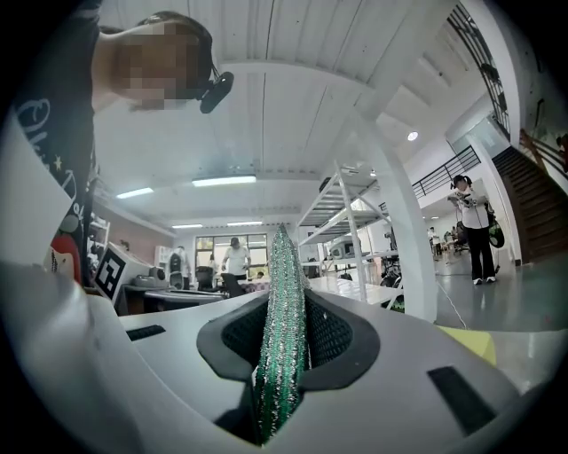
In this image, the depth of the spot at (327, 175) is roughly 245 centimetres.
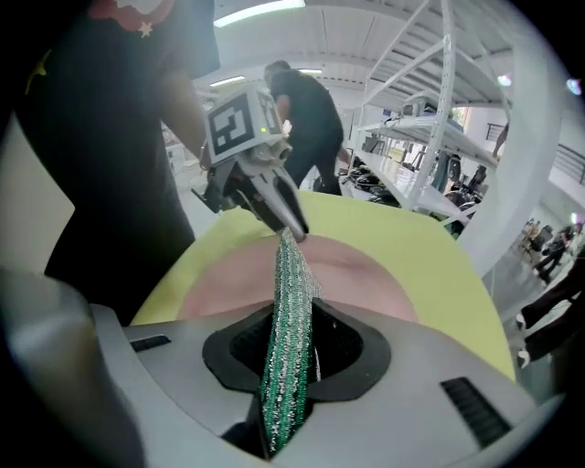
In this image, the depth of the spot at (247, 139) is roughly 12 centimetres.
